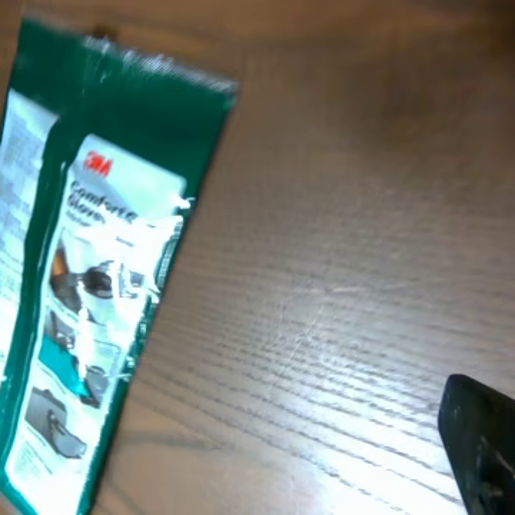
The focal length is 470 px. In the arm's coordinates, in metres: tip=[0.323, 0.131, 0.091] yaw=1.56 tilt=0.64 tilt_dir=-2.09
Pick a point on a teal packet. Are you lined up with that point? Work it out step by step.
Teal packet: pixel (115, 120)
Where the gripper would land if lowered vertically: (337, 317)
Offset right in the picture ≈ -0.110 m
Offset up in the picture ≈ 0.082 m
Picture right, in the arm's axes = (cos(yaw), sin(yaw)) = (cos(1.56), sin(1.56)) = (0.011, 1.000)
Picture up, in the arm's axes = (-sin(yaw), cos(yaw)) = (-1.000, 0.011)
Move = offset right × picture right + offset up × picture up = -0.110 × (0.011, 1.000) + 0.082 × (-1.000, 0.011) = (-0.083, -0.109) m
Target = tip + move = (0.323, 0.131) + (-0.083, -0.109) = (0.240, 0.022) m
Length of the move = √((-0.083)² + (-0.109)²) = 0.137 m
Lined up (within 0.02 m)? 0.137 ≥ 0.02, so no
